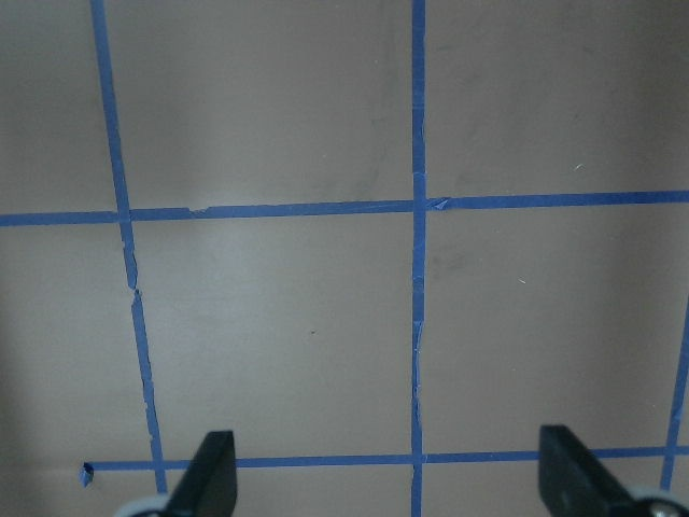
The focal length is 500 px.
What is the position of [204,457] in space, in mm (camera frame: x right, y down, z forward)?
(-37, 51, 129)

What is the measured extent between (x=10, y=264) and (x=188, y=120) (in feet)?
0.653

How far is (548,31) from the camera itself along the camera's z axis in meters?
0.373

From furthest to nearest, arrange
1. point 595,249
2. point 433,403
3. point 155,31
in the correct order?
point 433,403 > point 595,249 > point 155,31

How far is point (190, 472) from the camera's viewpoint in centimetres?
12.1

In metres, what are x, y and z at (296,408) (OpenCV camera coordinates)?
(-0.045, 0.134, 0.453)

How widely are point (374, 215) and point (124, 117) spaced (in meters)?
0.211

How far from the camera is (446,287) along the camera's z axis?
0.423 m

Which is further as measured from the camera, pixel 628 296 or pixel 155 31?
pixel 628 296

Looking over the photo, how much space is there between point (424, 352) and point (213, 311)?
0.612 feet

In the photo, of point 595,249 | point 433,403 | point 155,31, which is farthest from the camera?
point 433,403

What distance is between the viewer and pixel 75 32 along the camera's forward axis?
376 millimetres

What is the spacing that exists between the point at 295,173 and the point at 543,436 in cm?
30.1

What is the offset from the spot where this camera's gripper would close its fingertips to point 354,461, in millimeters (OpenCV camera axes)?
(-4, 129, 305)

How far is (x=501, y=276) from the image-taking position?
16.56 inches

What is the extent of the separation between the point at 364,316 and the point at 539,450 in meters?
0.288

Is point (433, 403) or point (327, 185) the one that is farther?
point (433, 403)

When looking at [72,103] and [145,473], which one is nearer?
[72,103]

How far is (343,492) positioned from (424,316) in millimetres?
192

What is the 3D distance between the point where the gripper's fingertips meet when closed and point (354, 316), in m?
0.270

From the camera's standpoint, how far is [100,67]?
382 millimetres

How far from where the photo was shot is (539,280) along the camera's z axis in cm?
42.1

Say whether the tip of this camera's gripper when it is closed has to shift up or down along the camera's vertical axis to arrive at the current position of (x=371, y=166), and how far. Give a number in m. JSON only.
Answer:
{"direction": "up", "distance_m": 0.133}

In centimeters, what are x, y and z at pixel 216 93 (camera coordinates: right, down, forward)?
(-10.0, -12.9, 38.6)

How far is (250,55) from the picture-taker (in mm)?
379

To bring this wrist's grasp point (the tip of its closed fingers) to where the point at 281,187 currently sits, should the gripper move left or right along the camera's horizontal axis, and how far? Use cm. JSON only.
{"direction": "left", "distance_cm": 6.4}

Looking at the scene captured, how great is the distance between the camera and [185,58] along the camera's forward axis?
380mm
